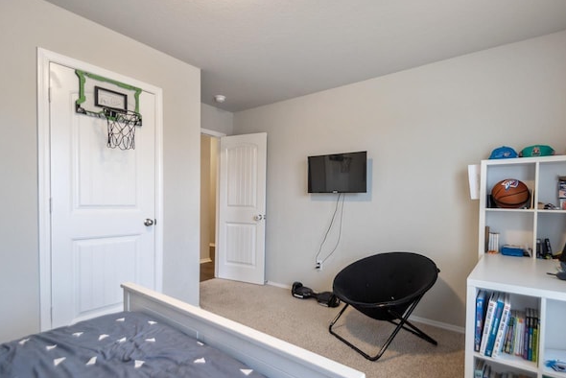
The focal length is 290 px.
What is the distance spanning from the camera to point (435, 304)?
8.93 ft

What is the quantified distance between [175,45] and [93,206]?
58.7 inches

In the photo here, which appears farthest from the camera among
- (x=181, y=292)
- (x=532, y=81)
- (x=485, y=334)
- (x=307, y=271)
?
(x=307, y=271)

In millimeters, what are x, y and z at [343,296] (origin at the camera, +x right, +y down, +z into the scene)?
(480, 847, 2265)

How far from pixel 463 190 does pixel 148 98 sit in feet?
9.60

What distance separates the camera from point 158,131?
261cm

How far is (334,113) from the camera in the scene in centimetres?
342

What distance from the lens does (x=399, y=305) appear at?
6.78 feet

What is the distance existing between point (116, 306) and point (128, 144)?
1323 mm

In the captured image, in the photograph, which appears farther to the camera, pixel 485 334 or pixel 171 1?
pixel 171 1

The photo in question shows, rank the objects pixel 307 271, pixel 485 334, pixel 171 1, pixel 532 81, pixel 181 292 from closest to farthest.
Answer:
1. pixel 485 334
2. pixel 171 1
3. pixel 532 81
4. pixel 181 292
5. pixel 307 271

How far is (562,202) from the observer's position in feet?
6.61

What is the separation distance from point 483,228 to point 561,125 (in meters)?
0.98

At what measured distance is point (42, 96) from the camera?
1956mm

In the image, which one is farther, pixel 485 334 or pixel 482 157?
pixel 482 157

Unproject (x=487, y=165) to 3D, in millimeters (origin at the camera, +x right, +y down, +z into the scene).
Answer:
(1664, -192, 2302)

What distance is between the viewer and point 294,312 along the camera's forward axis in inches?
119

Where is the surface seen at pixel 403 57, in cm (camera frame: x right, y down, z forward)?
(111, -121, 260)

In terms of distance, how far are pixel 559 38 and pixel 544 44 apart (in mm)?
91

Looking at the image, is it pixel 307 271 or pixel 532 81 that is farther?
pixel 307 271

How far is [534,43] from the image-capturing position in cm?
226

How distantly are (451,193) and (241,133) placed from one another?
293cm

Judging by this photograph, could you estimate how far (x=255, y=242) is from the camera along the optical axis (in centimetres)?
397
